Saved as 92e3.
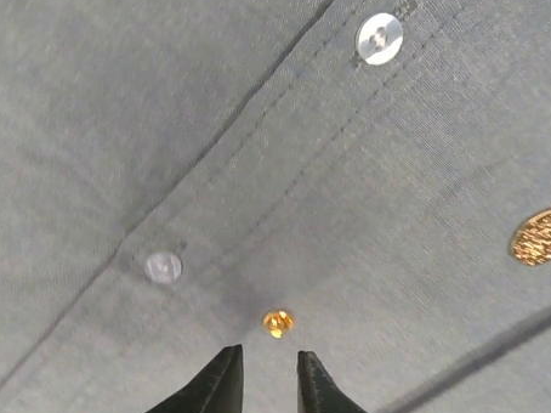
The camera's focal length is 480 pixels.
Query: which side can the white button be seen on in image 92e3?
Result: Right
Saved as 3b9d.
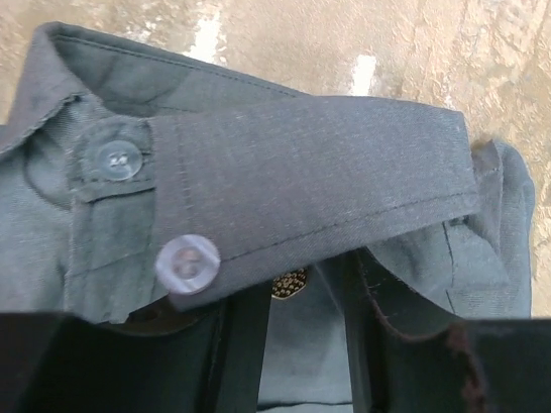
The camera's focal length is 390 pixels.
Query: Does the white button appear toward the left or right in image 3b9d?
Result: Left
